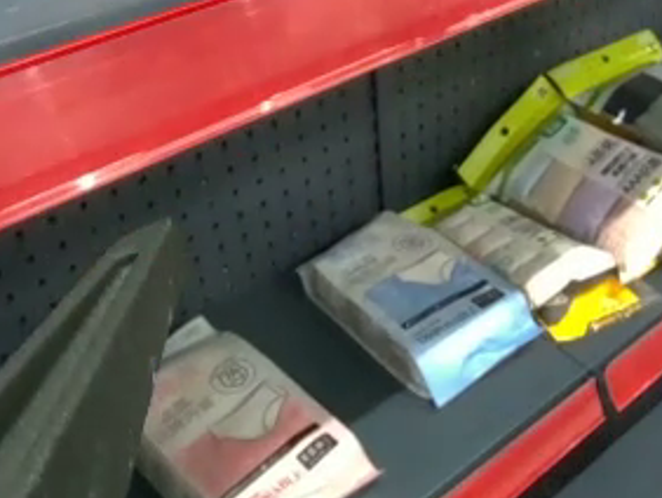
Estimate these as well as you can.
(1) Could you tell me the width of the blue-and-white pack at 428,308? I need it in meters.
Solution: around 0.127 meters
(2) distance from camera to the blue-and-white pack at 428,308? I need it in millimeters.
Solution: around 671 millimeters
